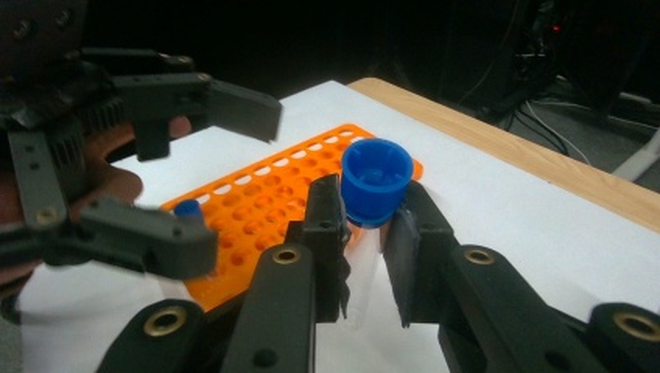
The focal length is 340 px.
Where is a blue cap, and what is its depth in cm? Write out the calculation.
Pixel: (377, 162)
Opposite edges: (377, 139), (377, 226)
Apparent span = 226 - 139 = 87 px
Physical span ~ 2.0 cm
Depth = focal length * physical span / apparent span = 340 * 2.0 / 87 = 7.8 cm
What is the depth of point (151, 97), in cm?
16.3
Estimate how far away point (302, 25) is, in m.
1.310
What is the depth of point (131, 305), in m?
0.295
